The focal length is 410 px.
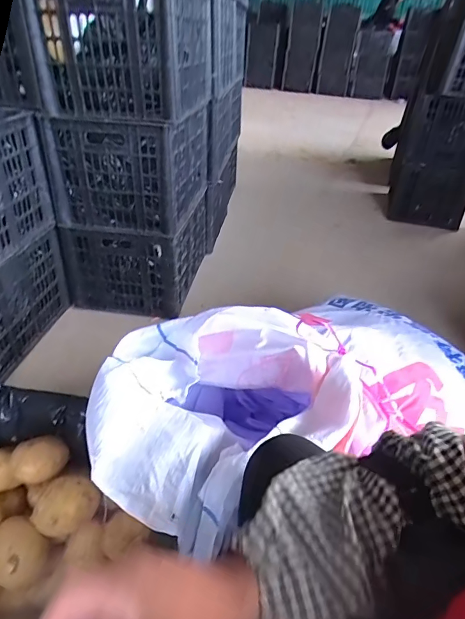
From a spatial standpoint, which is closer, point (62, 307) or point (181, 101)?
point (181, 101)

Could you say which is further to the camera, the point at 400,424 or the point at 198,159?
the point at 198,159

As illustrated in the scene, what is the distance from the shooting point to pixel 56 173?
1.05m

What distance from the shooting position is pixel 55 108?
0.96 metres

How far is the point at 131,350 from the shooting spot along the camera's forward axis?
0.74 metres

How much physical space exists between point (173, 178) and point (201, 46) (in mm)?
390

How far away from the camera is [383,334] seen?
2.462 ft

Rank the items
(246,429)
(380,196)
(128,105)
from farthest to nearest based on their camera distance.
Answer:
(380,196), (128,105), (246,429)

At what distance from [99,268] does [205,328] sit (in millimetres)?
643

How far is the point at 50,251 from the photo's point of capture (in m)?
1.14

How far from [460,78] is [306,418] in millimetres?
1732

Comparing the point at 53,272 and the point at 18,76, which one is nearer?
the point at 18,76

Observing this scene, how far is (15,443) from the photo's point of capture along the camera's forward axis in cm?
62.3

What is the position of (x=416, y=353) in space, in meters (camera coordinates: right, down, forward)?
(0.327, 0.079, 0.721)

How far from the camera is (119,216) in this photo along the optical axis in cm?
110.3

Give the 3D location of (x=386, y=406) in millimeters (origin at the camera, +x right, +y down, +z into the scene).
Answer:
(233, 147, 613)

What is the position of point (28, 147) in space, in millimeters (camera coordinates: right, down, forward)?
(-501, -399, 995)

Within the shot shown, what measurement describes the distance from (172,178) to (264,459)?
31.77 inches

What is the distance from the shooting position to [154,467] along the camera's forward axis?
506mm

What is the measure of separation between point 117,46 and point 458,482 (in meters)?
1.00

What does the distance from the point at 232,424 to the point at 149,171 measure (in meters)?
0.65

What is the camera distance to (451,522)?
0.27 metres

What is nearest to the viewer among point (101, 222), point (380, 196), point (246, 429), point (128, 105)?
point (246, 429)
